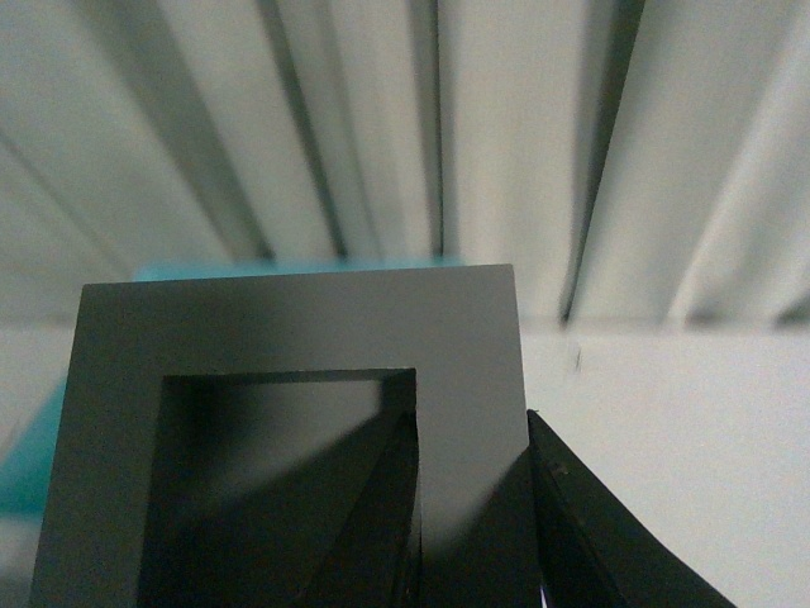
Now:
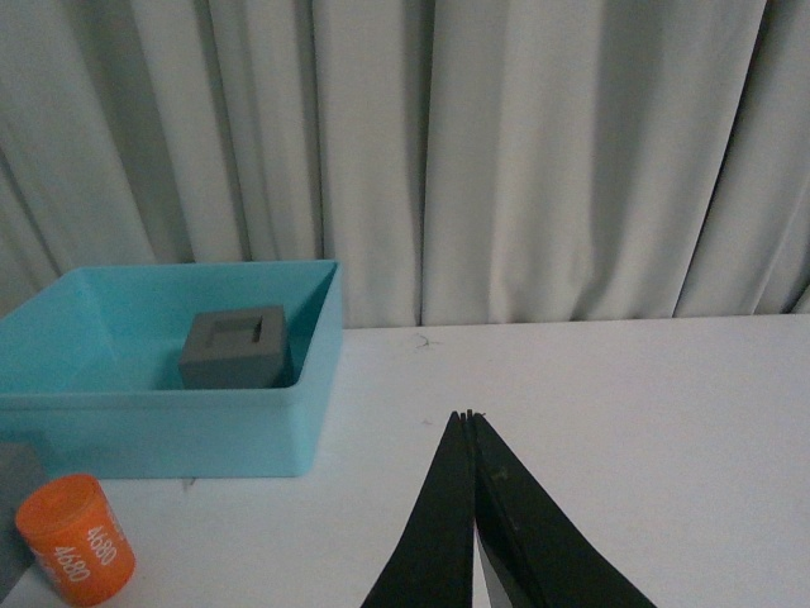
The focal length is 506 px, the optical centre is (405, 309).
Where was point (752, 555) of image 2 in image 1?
out of view
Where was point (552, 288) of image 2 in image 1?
[772, 286]
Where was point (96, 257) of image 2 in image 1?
[157, 252]
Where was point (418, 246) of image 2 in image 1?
[579, 236]
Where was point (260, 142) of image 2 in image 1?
[349, 115]
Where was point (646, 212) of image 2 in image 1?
out of view
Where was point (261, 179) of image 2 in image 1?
[354, 163]
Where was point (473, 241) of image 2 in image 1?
[669, 237]
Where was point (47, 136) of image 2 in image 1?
[56, 118]
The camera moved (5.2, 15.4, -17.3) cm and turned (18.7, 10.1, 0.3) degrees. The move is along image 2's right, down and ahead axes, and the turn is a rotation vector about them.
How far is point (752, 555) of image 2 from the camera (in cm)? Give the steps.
Match in image 1: out of view, so can't triangulate
Depth ≈ 37.3 cm
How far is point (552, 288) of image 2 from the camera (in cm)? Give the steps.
Match in image 1: (772, 286)
Lens distortion: small
Without the rotation = (772, 286) rotated by (-18.7, -10.1, -0.3) degrees = (660, 447)
Parallax in y = 447 - 288 = 159 px
Pixels from centre = 447 - 309 = 138 px
Depth = (focal length · move down - pixels from centre · move ahead) / parallax = (506 · 15.4 - 138 · (-17.3)) / 159 = (7792.4 - (-2387.4)) / 159 = 10179.8 / 159 = 64.0 cm
